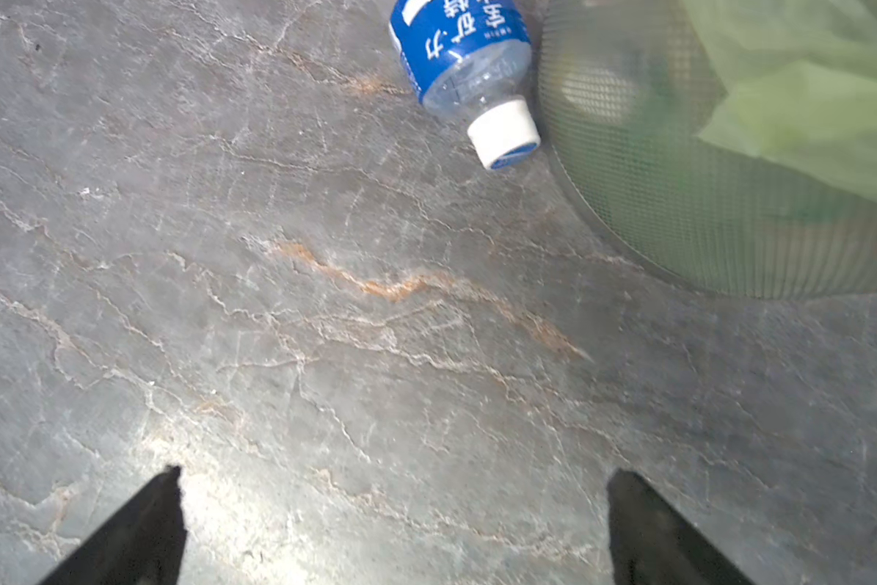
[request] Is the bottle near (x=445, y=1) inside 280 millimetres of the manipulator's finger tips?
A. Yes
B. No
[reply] A
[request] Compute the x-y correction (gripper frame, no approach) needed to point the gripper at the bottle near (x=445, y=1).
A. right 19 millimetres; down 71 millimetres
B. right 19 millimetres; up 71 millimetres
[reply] B
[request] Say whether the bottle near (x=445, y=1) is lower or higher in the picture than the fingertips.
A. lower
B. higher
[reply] B
